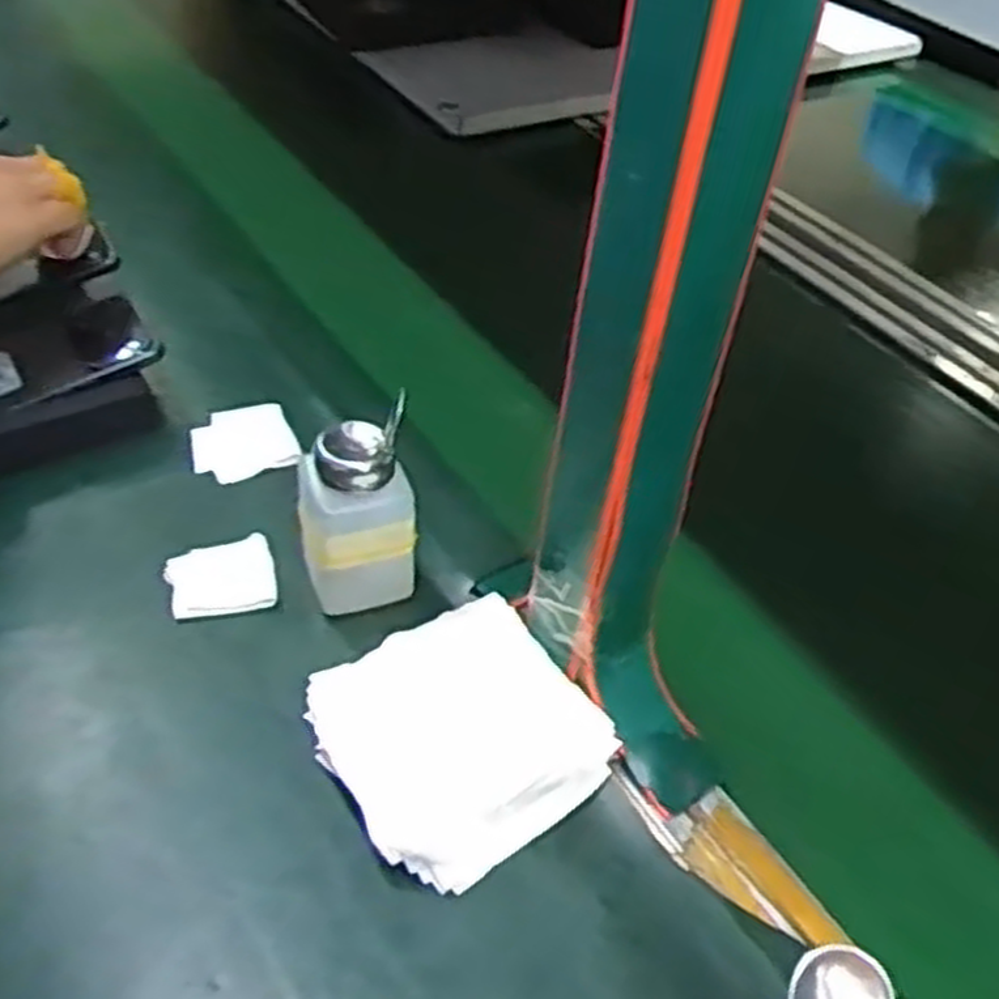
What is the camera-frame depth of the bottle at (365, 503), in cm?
54.1
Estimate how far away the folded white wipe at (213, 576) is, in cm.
56.4
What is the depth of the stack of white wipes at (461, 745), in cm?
49.5
